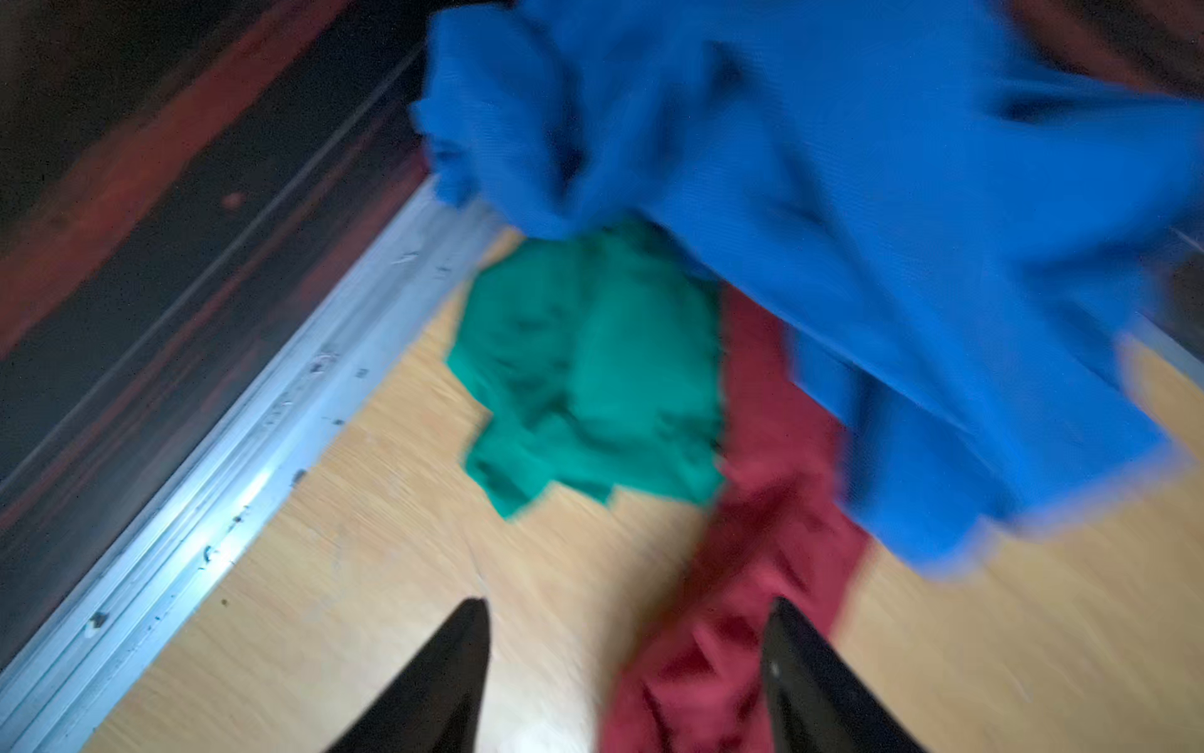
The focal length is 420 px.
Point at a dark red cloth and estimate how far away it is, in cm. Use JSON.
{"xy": [784, 544], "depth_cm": 21.9}
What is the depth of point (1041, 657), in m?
0.269
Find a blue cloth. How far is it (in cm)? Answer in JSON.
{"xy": [1013, 221], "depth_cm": 17.2}
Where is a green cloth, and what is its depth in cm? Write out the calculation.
Pixel: (587, 341)
Opposite edges: (457, 375), (719, 358)
Size in pixels = sqrt((719 - 457)^2 + (375 - 358)^2) = 263 px
True size ≈ 13.7 cm
Distance = focal length * true size / size in pixels = 420 * 13.7 / 263 = 21.9 cm
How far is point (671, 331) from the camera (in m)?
0.216
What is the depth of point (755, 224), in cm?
15.4
